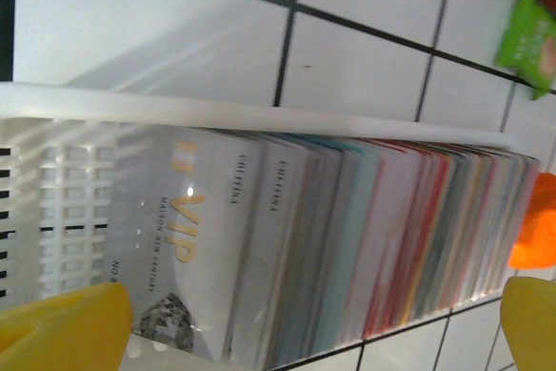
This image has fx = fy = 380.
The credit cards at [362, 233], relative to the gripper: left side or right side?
Right.
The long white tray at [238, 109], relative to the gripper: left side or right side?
Left.
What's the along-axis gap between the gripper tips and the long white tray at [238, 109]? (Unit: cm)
Approx. 4.8 cm.
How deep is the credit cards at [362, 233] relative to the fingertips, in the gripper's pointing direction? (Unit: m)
Approx. 0.050 m.
